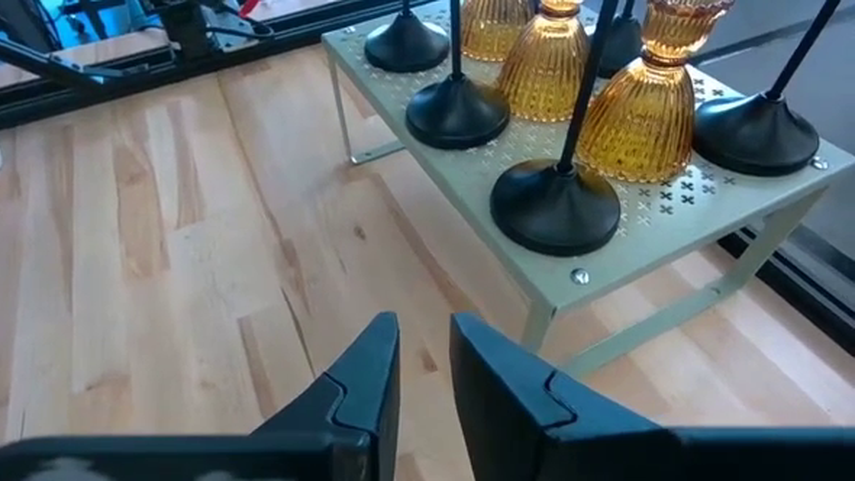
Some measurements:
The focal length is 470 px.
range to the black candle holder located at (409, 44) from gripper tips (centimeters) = 30.7
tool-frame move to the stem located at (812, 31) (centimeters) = right 20.1 / up 8.0 / forward 16.4
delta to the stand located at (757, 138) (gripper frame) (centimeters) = right 19.6 / up 2.7 / forward 17.4
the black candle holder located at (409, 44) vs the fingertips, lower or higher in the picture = higher
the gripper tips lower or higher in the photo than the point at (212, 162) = lower
